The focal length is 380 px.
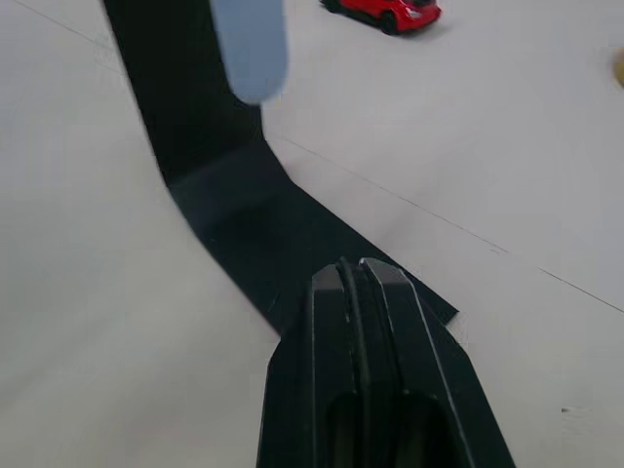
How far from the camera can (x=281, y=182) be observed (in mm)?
185

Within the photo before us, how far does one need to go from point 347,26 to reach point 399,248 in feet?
0.767

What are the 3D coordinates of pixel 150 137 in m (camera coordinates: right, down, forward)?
(-0.061, -0.036, 0.145)

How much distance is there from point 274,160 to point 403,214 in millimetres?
68

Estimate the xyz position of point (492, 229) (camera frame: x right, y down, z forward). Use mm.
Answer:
(81, -2, 173)

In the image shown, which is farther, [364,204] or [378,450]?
[364,204]

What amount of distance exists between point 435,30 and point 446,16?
0.034m

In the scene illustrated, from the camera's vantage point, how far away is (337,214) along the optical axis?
0.177m

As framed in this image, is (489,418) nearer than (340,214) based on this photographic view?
Yes

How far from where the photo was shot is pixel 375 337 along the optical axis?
64mm

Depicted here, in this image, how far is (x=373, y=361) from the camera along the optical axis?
2.38 inches

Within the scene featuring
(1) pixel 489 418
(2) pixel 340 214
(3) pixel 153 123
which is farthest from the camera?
(2) pixel 340 214

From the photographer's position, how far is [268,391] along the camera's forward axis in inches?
2.41

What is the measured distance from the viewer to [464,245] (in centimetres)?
16.7

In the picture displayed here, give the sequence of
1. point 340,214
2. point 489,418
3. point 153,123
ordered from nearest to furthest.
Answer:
1. point 489,418
2. point 153,123
3. point 340,214

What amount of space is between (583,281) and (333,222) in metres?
0.105

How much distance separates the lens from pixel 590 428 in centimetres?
11.9

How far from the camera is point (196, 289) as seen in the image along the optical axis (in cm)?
15.1

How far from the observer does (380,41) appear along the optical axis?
0.983 feet

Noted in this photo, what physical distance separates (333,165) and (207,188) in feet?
0.214

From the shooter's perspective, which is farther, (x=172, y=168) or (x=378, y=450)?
(x=172, y=168)

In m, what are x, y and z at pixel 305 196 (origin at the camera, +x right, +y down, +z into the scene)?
(-0.003, -0.017, 0.181)

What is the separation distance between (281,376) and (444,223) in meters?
0.132
